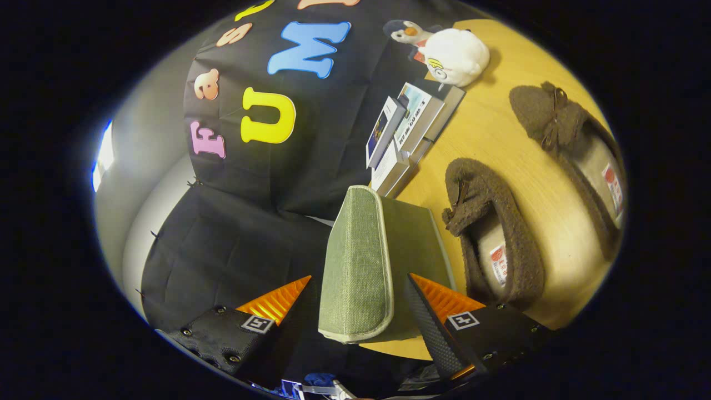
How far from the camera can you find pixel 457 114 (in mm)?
299

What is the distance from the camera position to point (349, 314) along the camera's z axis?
14.2cm

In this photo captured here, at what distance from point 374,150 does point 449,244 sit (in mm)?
379

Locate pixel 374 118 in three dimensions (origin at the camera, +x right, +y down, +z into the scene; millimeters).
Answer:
(61, -438, 697)

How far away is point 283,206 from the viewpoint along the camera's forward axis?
3.736ft

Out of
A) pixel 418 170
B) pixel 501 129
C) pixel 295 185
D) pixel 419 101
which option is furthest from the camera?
pixel 295 185

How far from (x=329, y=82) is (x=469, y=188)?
2.416ft

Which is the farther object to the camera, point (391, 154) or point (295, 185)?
point (295, 185)

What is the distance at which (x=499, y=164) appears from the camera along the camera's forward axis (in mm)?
197

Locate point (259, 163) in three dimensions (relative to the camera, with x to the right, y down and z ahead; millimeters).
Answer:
(-576, -283, 898)

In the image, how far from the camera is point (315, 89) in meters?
0.599

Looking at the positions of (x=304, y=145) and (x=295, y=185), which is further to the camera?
(x=295, y=185)

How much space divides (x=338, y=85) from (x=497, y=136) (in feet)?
2.191

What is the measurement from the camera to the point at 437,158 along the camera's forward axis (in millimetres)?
362

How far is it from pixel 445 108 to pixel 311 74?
0.595m

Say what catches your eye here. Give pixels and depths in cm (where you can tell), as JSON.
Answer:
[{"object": "green fabric storage box", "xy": [412, 238], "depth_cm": 26.5}, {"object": "wooden table", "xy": [499, 139], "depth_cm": 19.4}, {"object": "white plush toy", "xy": [453, 55]}]

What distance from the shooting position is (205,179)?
3.227 ft

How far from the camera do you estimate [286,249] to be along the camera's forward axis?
898 millimetres
